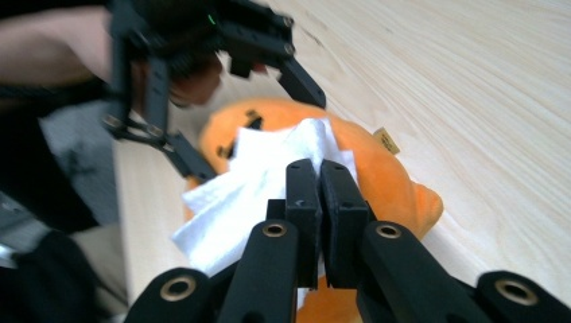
The spot at (150, 242) and the white wipe at pixel (260, 187) differ in depth, and the closer of them is the white wipe at pixel (260, 187).
The range from the camera to the spot at (100, 183) is 1221 mm.
Along the camera's viewing axis, the spot at (432, 233) is 200 mm out.
Measured from the camera, the closer of the spot at (226, 98) and the spot at (498, 132) is the spot at (498, 132).
As the crow flies, the white wipe at pixel (260, 187) to the spot at (100, 183) is 1360 mm.
